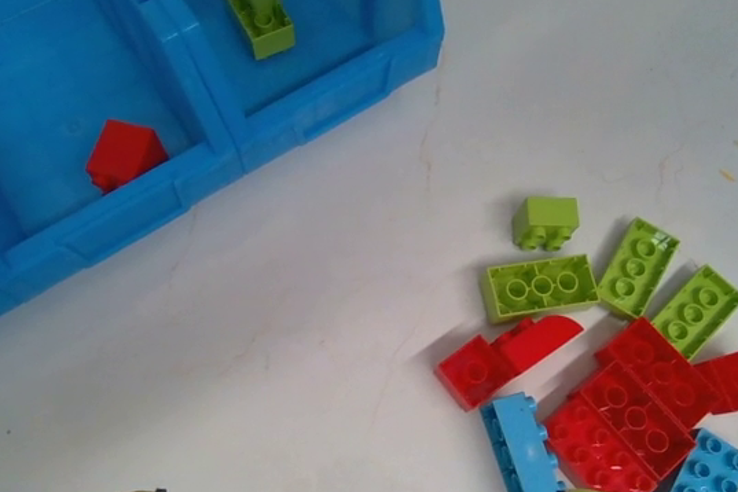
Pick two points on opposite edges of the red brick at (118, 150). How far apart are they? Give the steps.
Real size ~ 4.8 cm
Edge pixels: (86, 170), (154, 130)
Size in pixels = sqrt((154 - 86)**2 + (170 - 130)**2) = 79 px
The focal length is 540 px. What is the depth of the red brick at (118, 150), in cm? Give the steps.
Depth = focal length * real size / size in pixels = 540 * 4.8 / 79 = 32.8 cm
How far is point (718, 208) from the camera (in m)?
0.366
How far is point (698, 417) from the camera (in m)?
0.305
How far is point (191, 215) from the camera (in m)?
0.360
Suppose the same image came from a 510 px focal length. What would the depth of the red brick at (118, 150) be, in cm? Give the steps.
Depth = focal length * real size / size in pixels = 510 * 4.8 / 79 = 31.0 cm
